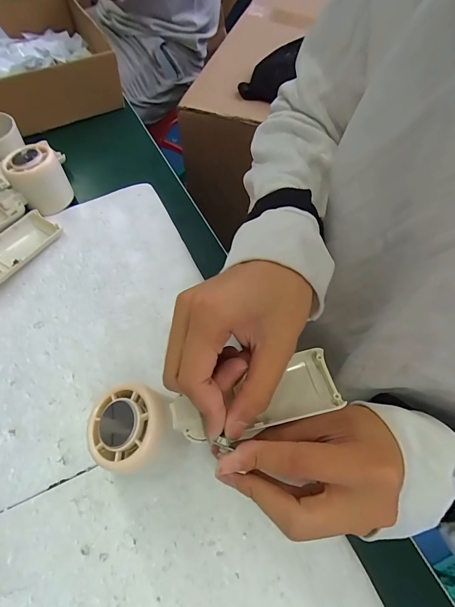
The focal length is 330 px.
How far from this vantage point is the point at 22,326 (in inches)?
11.53

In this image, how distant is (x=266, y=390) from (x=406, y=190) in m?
0.153

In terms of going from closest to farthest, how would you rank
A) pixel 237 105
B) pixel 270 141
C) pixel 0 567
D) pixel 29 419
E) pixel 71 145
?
1. pixel 0 567
2. pixel 29 419
3. pixel 270 141
4. pixel 71 145
5. pixel 237 105

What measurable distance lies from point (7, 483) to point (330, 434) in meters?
0.239

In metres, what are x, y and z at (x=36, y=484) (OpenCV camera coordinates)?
(-0.147, 0.139, 0.235)

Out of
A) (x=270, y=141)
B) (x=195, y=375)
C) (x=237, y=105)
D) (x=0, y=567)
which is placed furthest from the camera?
(x=237, y=105)

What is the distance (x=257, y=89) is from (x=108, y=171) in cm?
28.4

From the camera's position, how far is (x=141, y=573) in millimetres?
216

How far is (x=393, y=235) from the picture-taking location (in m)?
0.241

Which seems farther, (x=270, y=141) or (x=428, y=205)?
(x=270, y=141)

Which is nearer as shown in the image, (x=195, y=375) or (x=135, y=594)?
(x=195, y=375)

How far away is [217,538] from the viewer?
23.1cm

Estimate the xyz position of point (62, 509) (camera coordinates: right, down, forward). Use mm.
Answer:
(-123, 153, 229)

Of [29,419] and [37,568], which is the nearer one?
[37,568]

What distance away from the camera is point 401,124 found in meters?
0.205

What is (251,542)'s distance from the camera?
0.759 feet

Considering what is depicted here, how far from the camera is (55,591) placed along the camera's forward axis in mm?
206

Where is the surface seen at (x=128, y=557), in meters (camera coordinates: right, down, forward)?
(-0.070, 0.178, 0.220)

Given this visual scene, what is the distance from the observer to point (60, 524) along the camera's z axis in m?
0.223

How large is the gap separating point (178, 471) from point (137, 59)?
3.006 ft

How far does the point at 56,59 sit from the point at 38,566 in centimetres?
57.5

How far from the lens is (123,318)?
0.308m

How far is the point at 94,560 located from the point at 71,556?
1.6cm
